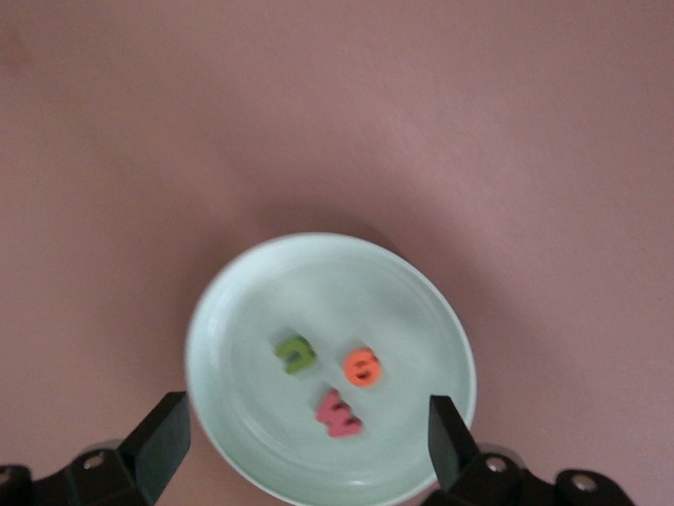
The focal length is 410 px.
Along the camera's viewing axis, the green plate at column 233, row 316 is 29.6 cm out.
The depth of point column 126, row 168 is 30.8 cm.
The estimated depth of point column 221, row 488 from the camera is 33.2 cm.
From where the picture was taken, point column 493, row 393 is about 28.0 cm away.
